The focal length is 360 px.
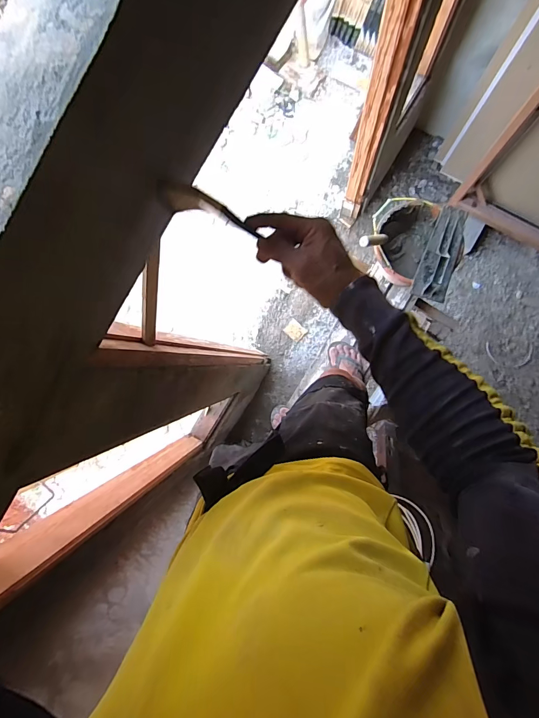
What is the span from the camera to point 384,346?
377 mm

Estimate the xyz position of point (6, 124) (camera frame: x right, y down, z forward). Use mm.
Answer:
(-196, -175, 265)

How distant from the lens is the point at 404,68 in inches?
49.24

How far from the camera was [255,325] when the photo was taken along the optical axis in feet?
8.380

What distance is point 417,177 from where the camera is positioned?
2.381 m

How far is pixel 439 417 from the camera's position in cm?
35.3

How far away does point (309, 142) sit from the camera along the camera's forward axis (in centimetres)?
254.1

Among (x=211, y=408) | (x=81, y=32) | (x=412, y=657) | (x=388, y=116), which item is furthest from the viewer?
(x=211, y=408)

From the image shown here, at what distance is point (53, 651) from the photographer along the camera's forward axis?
80.4 centimetres

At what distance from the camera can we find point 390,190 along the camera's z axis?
8.046 ft

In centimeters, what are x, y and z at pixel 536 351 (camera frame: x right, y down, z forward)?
(174.8, -5.1, 232.5)

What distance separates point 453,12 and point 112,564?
2517 mm

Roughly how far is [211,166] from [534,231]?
2209 mm

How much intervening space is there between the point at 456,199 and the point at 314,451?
2363 millimetres

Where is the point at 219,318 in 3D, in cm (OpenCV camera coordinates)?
(-35.9, -28.9, 254.9)

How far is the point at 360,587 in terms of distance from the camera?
0.242m

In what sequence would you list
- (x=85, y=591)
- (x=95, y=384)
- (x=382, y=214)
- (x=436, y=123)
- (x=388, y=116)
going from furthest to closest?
(x=436, y=123) > (x=388, y=116) > (x=382, y=214) > (x=85, y=591) > (x=95, y=384)

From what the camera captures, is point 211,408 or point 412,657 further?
point 211,408

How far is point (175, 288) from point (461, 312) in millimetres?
1956

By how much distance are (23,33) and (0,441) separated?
1.224 ft

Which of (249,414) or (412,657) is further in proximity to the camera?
(249,414)

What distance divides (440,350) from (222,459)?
0.595 meters
